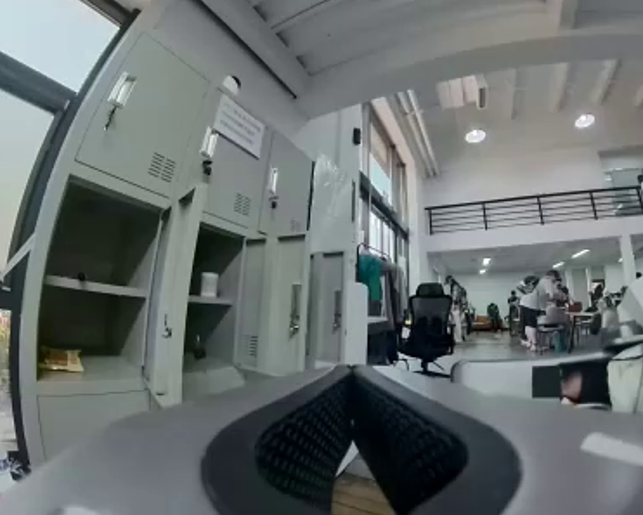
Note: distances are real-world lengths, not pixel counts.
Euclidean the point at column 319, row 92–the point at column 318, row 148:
51 centimetres.
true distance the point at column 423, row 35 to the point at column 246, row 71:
122 centimetres.
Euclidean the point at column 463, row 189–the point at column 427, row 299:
460 centimetres.
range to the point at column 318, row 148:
220 centimetres.
